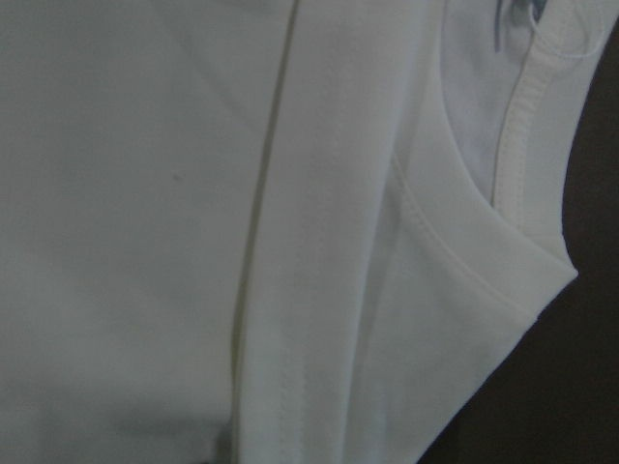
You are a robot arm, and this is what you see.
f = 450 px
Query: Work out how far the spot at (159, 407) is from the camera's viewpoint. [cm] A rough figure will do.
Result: 13 cm
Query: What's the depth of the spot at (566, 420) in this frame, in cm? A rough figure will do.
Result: 17 cm
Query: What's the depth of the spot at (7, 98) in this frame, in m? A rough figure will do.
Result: 0.12 m
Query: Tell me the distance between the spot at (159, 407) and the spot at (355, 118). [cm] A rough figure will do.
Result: 11 cm
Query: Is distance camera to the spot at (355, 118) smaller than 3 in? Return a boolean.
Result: False
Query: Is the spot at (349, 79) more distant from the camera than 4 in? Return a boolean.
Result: True
